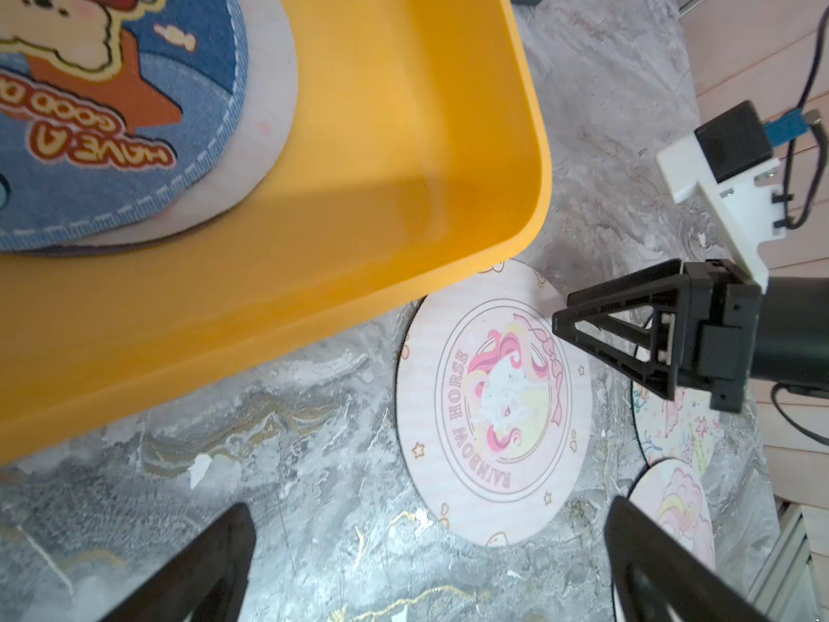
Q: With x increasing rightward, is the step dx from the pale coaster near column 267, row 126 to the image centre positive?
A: yes
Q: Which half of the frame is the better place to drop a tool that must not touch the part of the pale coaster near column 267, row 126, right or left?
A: right
